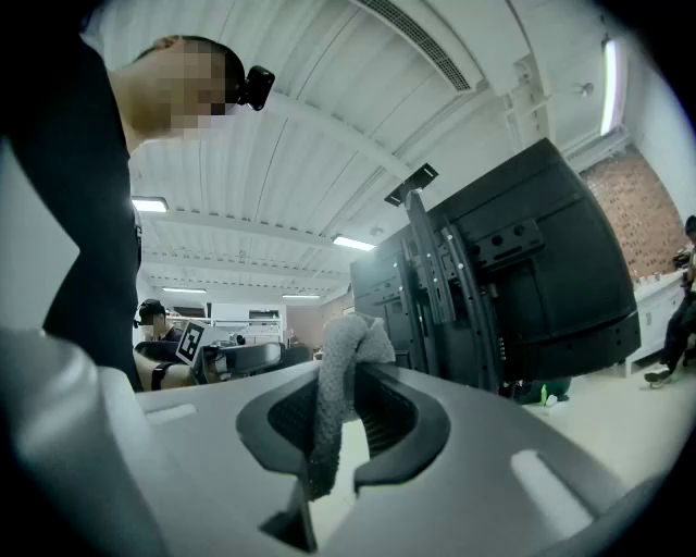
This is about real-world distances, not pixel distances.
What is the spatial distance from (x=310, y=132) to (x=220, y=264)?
3.292 m

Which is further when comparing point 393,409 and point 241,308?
point 241,308

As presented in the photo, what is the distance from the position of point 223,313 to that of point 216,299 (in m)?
0.569

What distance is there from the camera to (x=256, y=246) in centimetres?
283.7

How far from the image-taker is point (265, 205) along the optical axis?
1.971 m

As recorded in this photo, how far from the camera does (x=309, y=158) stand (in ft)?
4.775

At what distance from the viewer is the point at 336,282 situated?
16.271 feet

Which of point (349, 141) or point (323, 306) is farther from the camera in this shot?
point (323, 306)

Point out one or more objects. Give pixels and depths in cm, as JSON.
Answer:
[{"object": "grey cloth", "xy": [338, 381], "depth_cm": 8.2}]

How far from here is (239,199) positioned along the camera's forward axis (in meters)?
1.775

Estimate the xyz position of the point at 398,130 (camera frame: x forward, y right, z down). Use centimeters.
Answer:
(122.2, 47.6, -142.0)

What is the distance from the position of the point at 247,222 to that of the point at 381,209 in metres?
2.026

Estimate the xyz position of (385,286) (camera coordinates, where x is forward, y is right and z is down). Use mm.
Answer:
(700, 159, 37)

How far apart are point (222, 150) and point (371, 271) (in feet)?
6.040

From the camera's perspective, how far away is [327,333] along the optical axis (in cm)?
9.8

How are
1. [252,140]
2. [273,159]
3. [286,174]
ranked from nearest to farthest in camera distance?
[252,140] → [273,159] → [286,174]

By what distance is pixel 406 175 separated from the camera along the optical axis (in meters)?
1.633

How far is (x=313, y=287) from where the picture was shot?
5.114m
